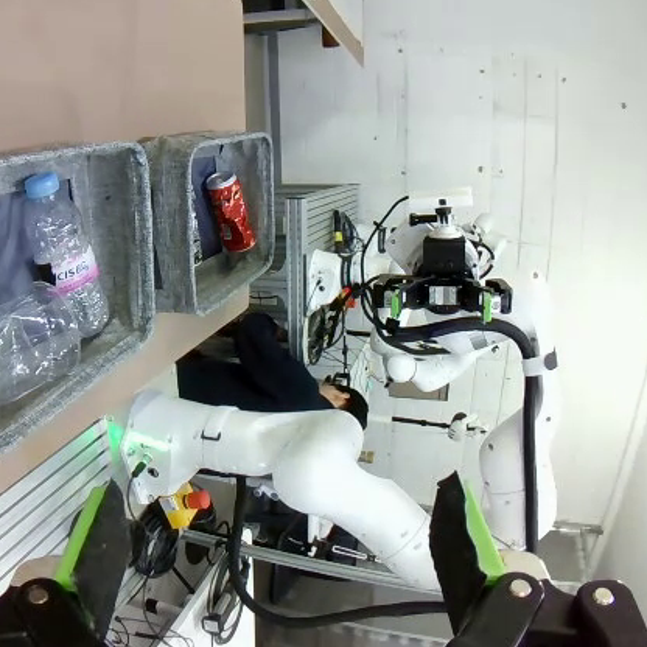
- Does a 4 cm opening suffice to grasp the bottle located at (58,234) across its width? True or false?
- false
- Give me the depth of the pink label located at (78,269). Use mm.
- Its depth is about 523 mm.
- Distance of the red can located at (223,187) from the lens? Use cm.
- Looks like 82.9 cm.
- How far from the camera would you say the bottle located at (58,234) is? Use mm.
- It's about 504 mm away.
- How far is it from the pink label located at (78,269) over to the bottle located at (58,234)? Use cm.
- Approximately 4.0 cm.
